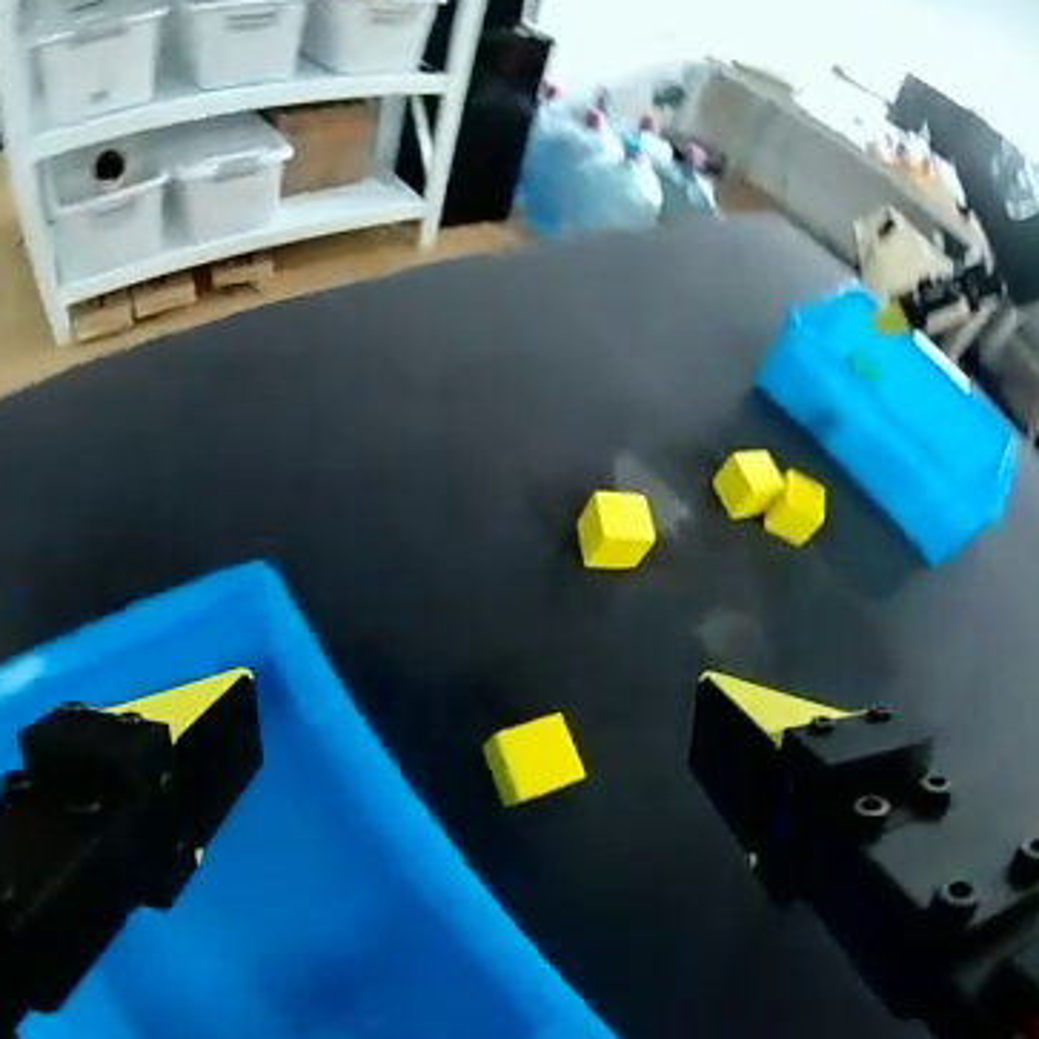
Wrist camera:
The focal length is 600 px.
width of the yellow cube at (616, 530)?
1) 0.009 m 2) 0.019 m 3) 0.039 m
3
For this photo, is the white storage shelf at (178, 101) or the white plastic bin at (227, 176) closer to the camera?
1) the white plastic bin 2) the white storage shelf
2
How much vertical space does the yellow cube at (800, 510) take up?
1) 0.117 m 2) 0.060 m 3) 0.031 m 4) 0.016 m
3
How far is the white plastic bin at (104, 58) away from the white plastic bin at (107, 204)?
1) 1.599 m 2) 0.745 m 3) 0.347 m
3
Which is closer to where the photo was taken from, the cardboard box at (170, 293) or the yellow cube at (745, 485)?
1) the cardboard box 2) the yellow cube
2
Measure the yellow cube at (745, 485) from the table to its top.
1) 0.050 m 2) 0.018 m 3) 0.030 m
3
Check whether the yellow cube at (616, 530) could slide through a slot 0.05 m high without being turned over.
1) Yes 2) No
1
